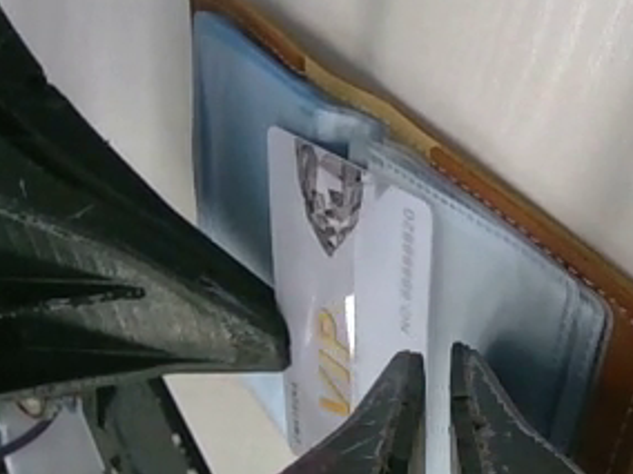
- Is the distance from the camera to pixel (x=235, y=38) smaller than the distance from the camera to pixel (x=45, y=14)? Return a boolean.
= true
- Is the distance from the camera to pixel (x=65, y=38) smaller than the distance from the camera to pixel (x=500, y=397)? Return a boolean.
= false
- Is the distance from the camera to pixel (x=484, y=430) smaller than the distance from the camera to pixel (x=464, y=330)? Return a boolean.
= true
